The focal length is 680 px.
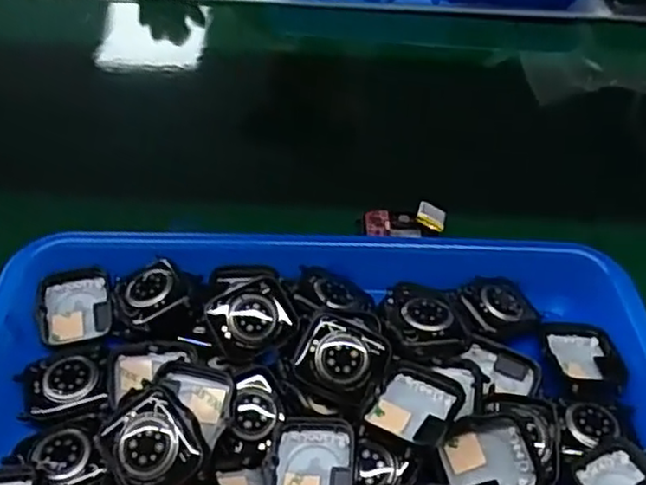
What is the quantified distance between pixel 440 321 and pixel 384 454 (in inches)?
2.75

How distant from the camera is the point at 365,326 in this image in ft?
1.04

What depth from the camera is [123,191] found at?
3.924 feet

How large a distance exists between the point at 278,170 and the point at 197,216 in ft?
0.62

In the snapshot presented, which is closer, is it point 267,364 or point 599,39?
point 267,364

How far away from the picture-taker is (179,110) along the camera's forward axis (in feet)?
3.76

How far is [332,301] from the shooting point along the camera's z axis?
0.34m

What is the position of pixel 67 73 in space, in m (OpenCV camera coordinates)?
(-0.373, -0.248, 0.998)

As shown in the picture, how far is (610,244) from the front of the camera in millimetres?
2189

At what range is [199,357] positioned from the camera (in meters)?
0.33

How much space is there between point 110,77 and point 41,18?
0.477 feet

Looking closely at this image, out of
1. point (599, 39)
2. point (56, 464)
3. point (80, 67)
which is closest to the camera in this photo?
point (56, 464)

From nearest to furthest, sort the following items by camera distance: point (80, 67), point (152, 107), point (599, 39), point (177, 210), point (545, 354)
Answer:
point (545, 354), point (599, 39), point (80, 67), point (152, 107), point (177, 210)

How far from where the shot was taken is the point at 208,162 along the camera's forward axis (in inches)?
48.49

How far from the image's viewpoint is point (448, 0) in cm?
68.5

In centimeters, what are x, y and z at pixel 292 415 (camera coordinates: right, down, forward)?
(-1.4, 7.7, 30.2)

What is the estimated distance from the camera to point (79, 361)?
325 millimetres

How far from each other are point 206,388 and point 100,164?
3.021 ft

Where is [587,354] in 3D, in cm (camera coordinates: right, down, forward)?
(13.5, 5.7, 34.9)

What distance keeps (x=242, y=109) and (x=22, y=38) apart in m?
0.38

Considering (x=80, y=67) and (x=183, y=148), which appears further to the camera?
(x=183, y=148)

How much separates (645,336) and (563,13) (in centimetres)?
45.0

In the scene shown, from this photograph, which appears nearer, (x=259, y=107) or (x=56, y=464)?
(x=56, y=464)
